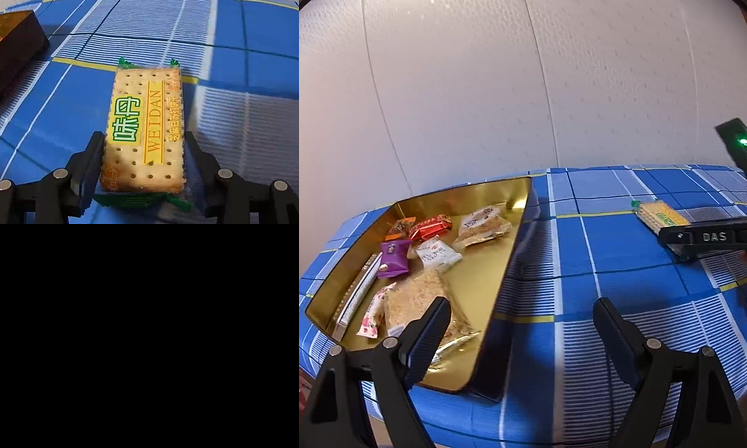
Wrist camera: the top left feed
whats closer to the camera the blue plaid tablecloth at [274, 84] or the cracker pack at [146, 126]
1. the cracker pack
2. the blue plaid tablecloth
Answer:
1
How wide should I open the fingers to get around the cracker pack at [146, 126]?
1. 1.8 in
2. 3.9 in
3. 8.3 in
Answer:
1
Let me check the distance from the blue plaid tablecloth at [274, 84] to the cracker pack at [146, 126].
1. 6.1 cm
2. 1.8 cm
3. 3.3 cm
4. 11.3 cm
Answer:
4
